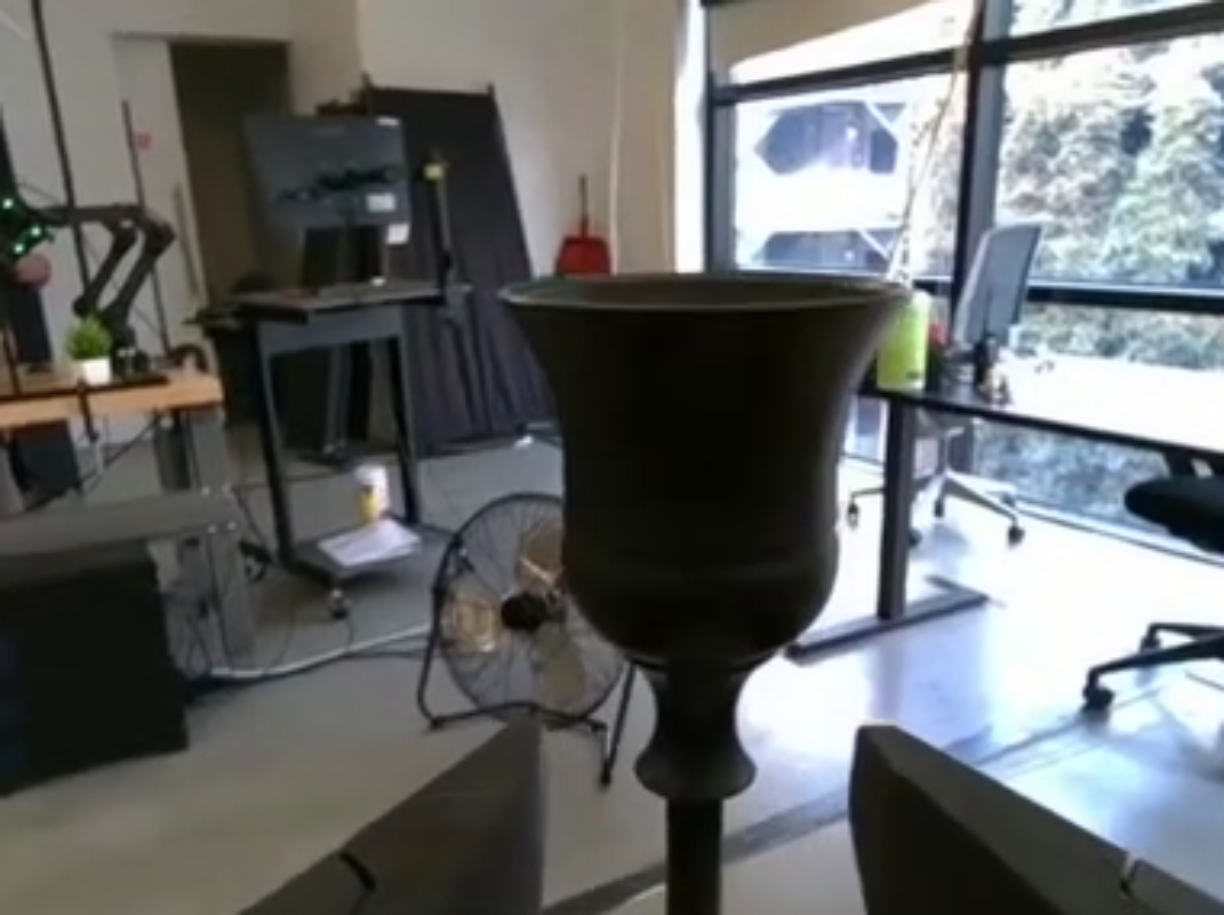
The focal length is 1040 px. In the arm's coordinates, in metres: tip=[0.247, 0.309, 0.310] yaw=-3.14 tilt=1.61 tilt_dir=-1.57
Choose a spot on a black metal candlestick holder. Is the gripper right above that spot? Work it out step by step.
Black metal candlestick holder: at (685, 614)
Spot straight below the gripper: (696, 769)
Gap right in the image ≈ -0.001 m
Gap up in the image ≈ 0.005 m
Image right, in the arm's axes = (cos(yaw), sin(yaw)) = (cos(-3.14), sin(-3.14)) = (-1.000, -0.002)
Image up, in the arm's axes = (-sin(yaw), cos(yaw)) = (0.002, -1.000)
Move = gap right * image right + gap up * image up = -0.001 * (-1.000, -0.002) + 0.005 * (0.002, -1.000) = (0.001, -0.005) m
Goal = tip + move = (0.247, 0.309) + (0.001, -0.005) = (0.248, 0.304) m
Length of the move = sqrt(0.001^2 + (-0.005)^2) = 0.005 m
Lined up (within 0.02 m)? 0.005 < 0.02, so yes
